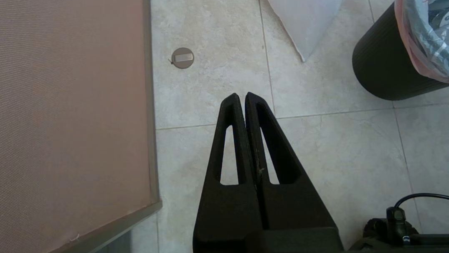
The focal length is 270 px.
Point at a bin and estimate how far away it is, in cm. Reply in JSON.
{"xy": [385, 70], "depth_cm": 61.1}
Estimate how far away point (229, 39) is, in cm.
72.0
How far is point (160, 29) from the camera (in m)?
0.723
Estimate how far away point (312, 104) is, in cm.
68.7
